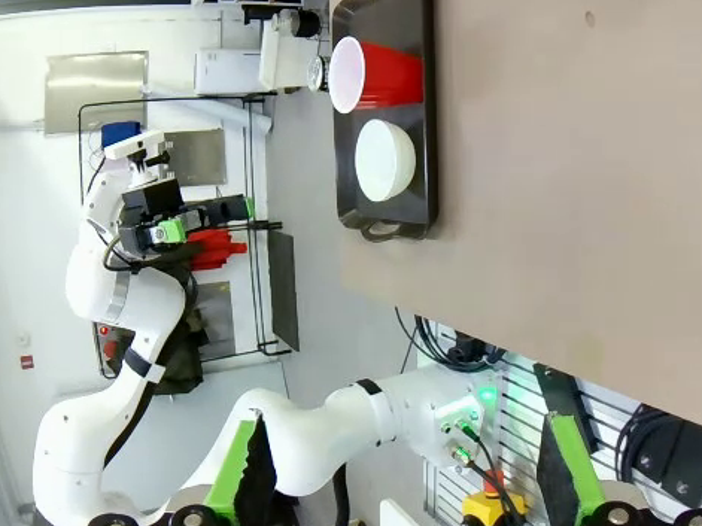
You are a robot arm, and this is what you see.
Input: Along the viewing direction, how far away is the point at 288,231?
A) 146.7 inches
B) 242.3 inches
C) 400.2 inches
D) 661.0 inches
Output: A)
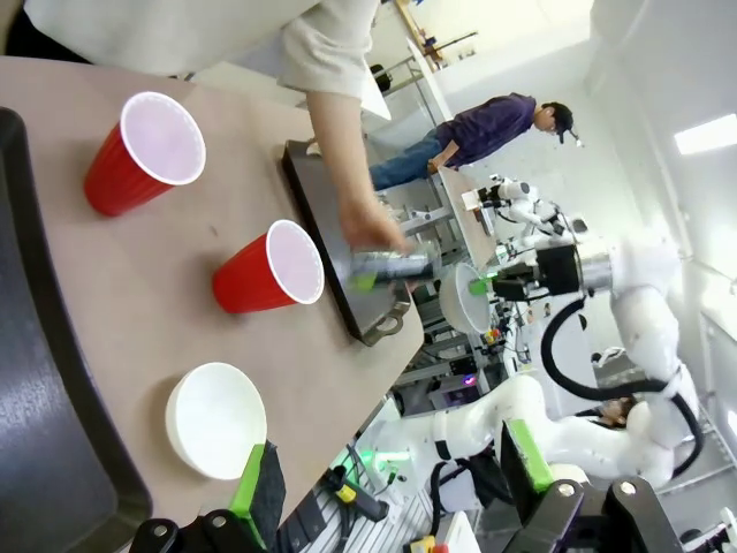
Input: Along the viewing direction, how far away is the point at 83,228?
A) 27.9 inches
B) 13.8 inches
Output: B)
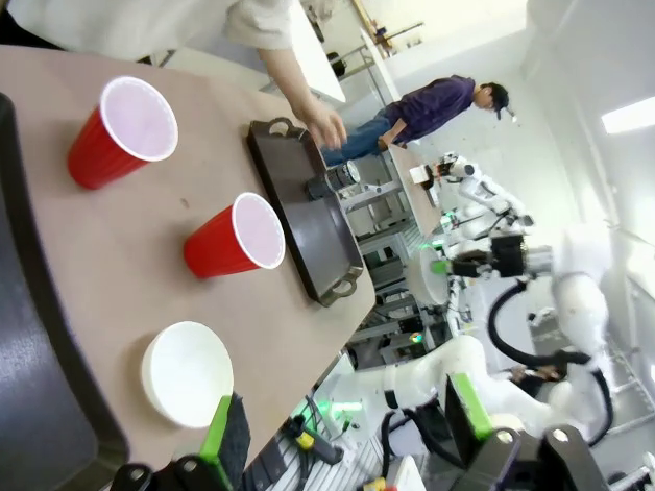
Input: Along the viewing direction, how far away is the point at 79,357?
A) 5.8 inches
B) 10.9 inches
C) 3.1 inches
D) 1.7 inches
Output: B)
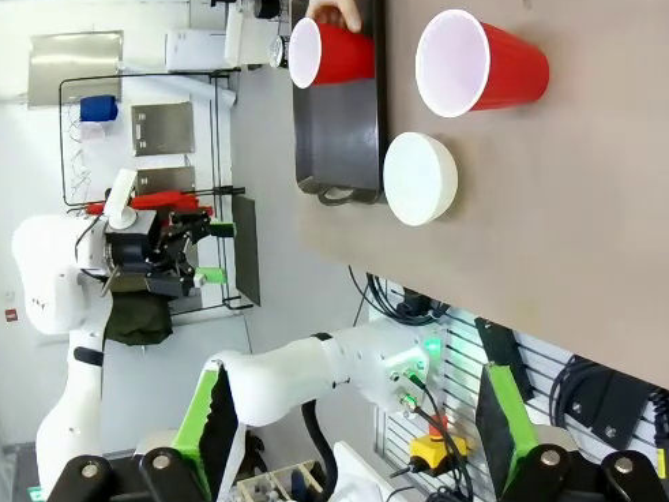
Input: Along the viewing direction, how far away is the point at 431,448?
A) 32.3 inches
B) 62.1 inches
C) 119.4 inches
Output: A)
